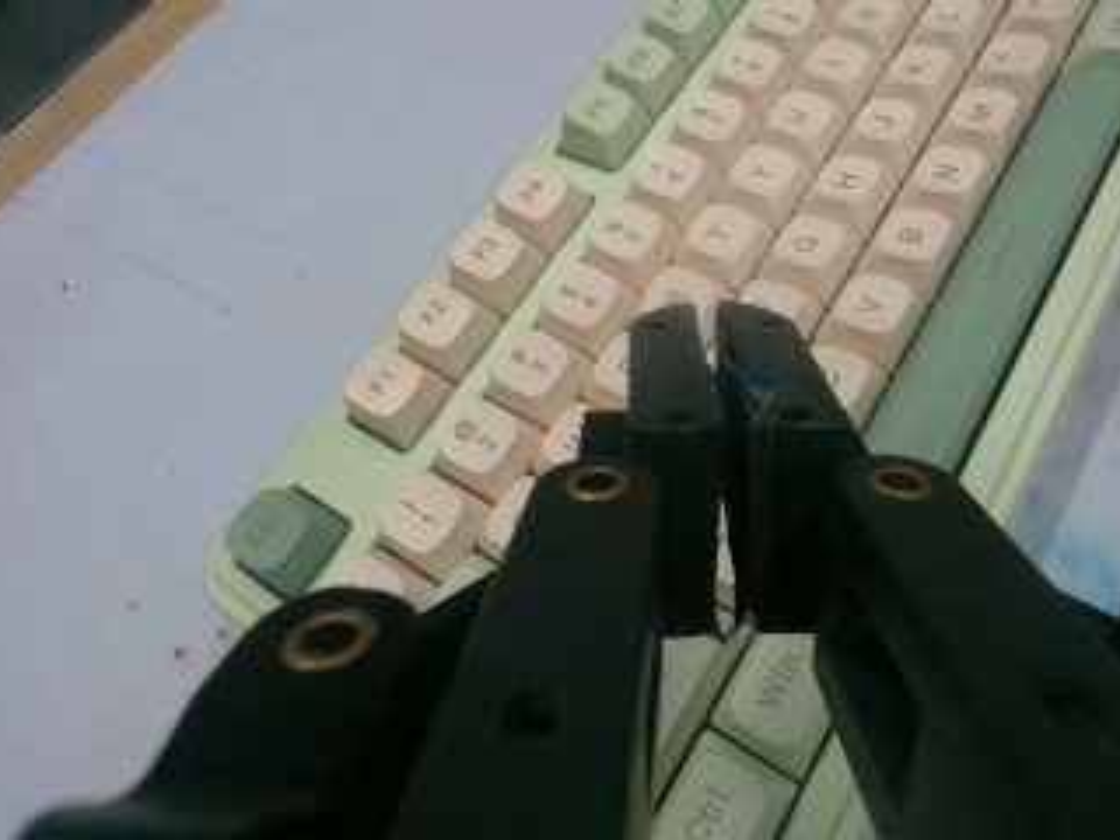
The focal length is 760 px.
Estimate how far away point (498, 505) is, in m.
0.149
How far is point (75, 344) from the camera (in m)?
0.257
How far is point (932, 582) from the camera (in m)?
0.064
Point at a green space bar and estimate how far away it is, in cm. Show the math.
Position in the image: (936, 404)
Edges: (968, 244), (1049, 284)
Apparent size = √((1049 - 968)² + (284 - 244)²) = 90 px
Physical size ≈ 1.8 cm
Distance from the camera = focal length · physical size / apparent size = 760 · 1.8 / 90 = 15.2 cm
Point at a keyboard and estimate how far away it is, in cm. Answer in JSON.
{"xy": [869, 166], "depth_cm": 16.8}
